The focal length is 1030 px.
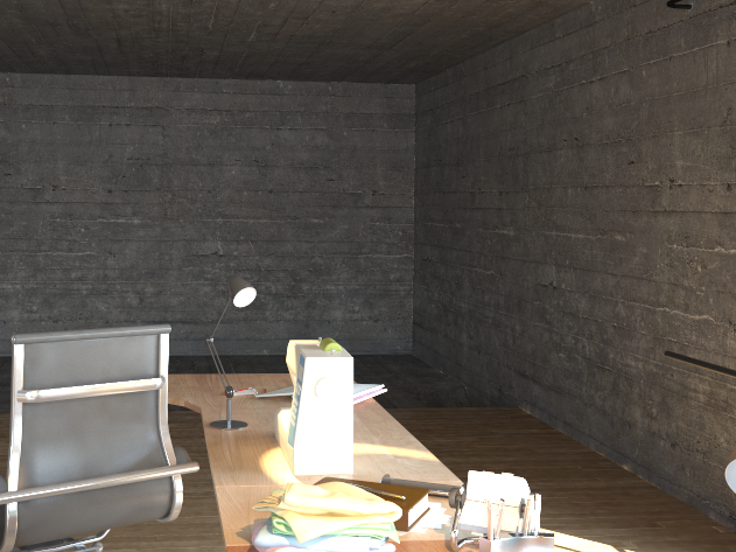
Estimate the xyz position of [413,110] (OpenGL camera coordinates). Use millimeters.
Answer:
(439, 1599, -9893)

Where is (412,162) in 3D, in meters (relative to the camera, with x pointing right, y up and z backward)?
(0.43, 1.09, -9.92)

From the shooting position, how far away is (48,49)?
7.69 m

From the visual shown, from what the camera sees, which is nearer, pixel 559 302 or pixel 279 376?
pixel 279 376

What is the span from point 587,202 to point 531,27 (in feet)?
4.63

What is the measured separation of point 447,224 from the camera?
880cm

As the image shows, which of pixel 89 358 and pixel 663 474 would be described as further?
pixel 663 474

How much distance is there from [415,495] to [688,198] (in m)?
3.19

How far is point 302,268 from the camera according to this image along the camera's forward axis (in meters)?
9.79

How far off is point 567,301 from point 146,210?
15.2 feet

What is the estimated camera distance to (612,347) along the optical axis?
566 cm

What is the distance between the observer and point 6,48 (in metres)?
7.64

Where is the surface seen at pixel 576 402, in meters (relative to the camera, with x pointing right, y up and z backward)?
(1.20, -0.72, -6.15)

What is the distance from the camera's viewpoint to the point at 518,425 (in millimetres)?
6537

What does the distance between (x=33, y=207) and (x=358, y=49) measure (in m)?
3.57

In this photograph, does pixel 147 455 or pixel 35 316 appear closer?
pixel 147 455

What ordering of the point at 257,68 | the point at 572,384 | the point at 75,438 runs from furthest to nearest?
1. the point at 257,68
2. the point at 572,384
3. the point at 75,438

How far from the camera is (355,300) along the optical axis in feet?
32.5

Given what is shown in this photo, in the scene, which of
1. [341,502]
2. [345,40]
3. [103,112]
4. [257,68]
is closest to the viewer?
[341,502]

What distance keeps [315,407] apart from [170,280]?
24.3 ft

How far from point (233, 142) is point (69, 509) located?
7.22m

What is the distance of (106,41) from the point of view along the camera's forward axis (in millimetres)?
7292

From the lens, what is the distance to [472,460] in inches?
221
